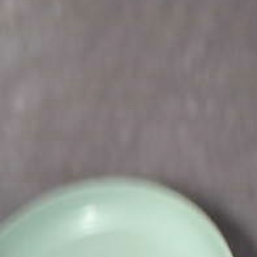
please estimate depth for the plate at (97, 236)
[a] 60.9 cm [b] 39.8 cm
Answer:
b
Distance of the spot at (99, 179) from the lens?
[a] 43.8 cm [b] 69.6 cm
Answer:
a
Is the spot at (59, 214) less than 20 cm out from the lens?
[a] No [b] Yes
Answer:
a
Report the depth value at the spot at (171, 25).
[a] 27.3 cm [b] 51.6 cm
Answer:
b
